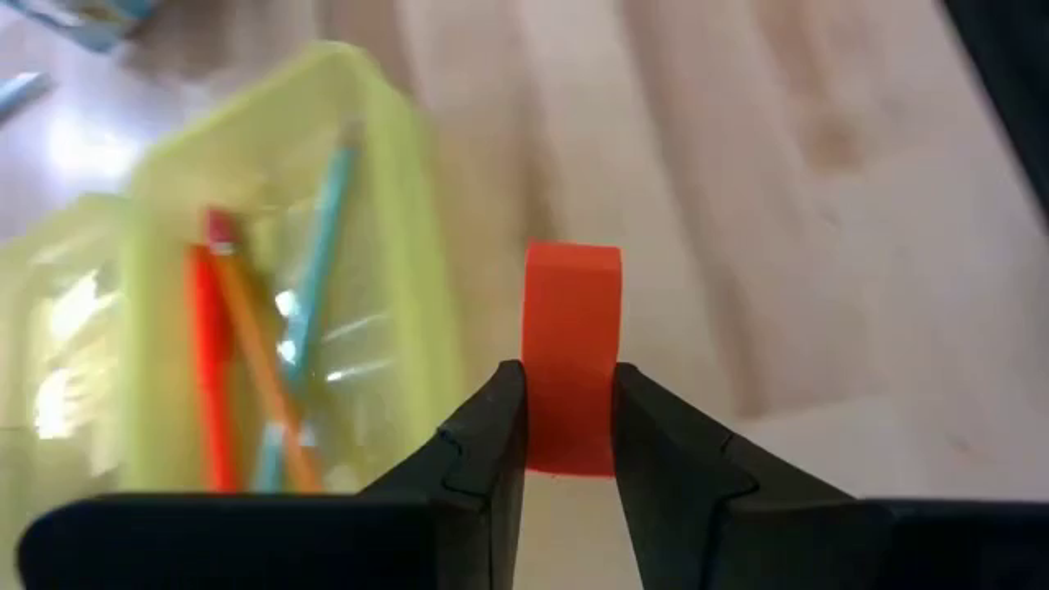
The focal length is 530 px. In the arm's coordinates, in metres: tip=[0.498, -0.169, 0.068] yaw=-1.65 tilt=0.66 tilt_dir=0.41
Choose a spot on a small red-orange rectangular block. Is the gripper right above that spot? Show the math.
Small red-orange rectangular block: at (572, 356)
Where the gripper would land: (577, 392)
Offset right in the picture ≈ 0.003 m
Offset up in the picture ≈ 0.006 m
Picture right, in the arm's axes = (cos(yaw), sin(yaw)) = (cos(-1.65), sin(-1.65)) = (-0.079, -0.997)
Picture up, in the arm's axes = (-sin(yaw), cos(yaw)) = (0.997, -0.079)
Move = offset right · picture right + offset up · picture up = 0.003 · (-0.079, -0.997) + 0.006 · (0.997, -0.079) = (0.006, -0.003) m
Goal = tip + move = (0.498, -0.169) + (0.006, -0.003) = (0.504, -0.172) m
Length of the move = √(0.006² + (-0.003)²) = 0.007 m
Lined up (within 0.02 m)? 0.007 < 0.02, so yes
